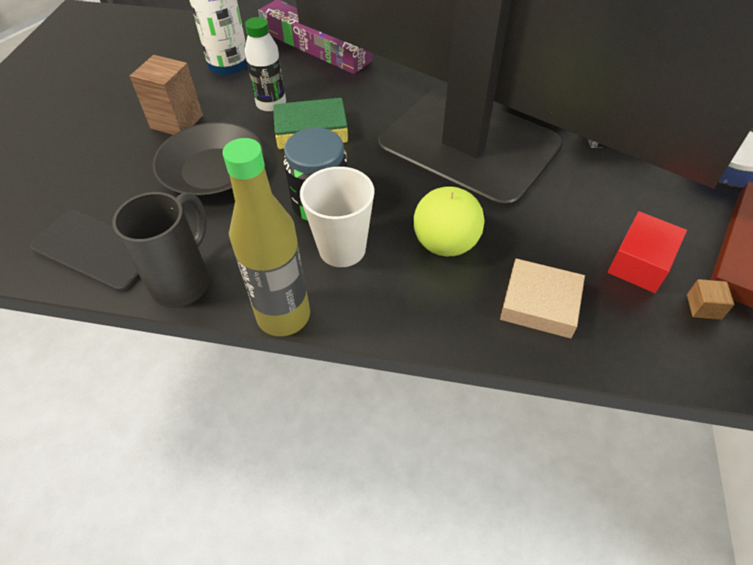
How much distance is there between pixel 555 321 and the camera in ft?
1.966

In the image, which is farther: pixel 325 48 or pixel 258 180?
pixel 325 48

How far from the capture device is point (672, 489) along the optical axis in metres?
1.379

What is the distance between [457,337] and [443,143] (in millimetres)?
307

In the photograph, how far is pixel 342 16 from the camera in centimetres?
78.8

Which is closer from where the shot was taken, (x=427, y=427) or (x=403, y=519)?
(x=403, y=519)

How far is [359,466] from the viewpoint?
1422 millimetres

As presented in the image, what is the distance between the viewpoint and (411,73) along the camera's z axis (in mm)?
914

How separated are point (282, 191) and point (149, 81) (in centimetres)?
23.1

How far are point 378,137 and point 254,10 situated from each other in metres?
1.336

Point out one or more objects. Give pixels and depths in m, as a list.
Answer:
- box [311, 38]: 0.923 m
- mug [166, 252]: 0.577 m

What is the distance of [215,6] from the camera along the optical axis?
830 mm

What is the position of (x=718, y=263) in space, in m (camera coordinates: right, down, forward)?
(0.394, -0.022, 0.660)

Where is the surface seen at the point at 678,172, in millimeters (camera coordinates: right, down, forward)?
(338, -123, 641)

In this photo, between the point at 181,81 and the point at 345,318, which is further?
the point at 181,81

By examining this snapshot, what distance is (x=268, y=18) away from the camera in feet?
3.145

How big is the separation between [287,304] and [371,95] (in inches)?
17.34

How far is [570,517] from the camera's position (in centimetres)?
134.4
